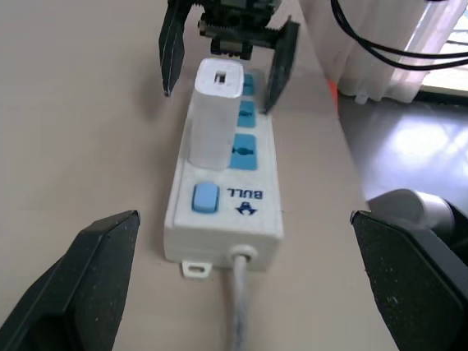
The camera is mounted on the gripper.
how long is the white charger near <217, 111> actually, not in the image
No need to be exact. Answer in a sentence.
Along its longest axis, the white charger near <217, 111> measures 0.05 m.
Judging by the image, how wide do you think the white charger near <217, 111> is? No need to be exact. Answer in a sentence.
To grasp the white charger near <217, 111>, the gripper must open about 0.02 m.
What distance separates the power strip near <226, 201> from the white charger near <217, 111>? No need to be exact. Answer in a sentence.
The direct distance between the power strip near <226, 201> and the white charger near <217, 111> works out to 0.04 m.
